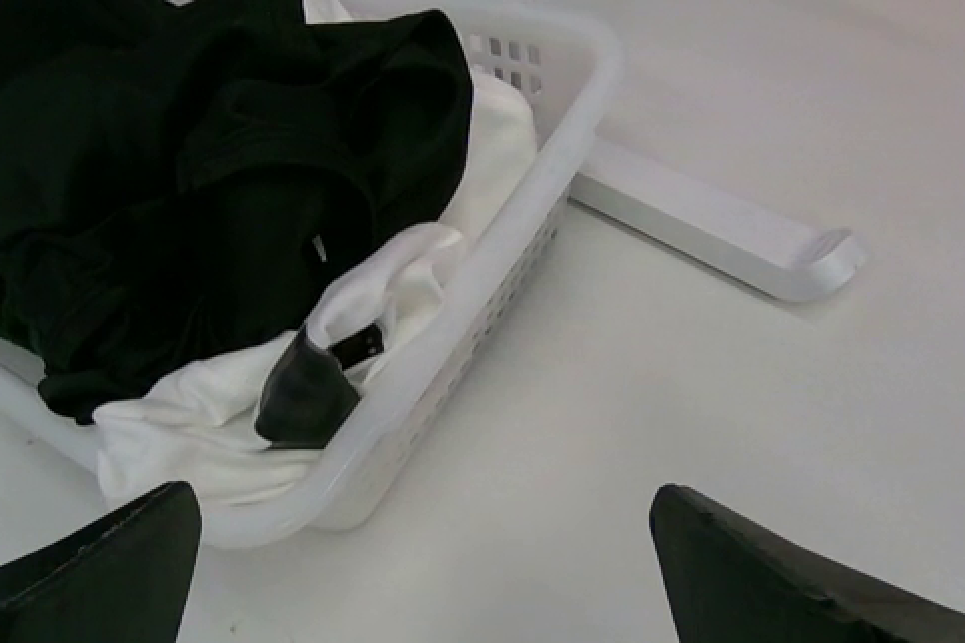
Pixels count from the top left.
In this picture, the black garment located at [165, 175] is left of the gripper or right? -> left
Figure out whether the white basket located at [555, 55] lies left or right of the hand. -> right
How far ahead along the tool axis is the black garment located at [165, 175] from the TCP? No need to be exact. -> 6 in
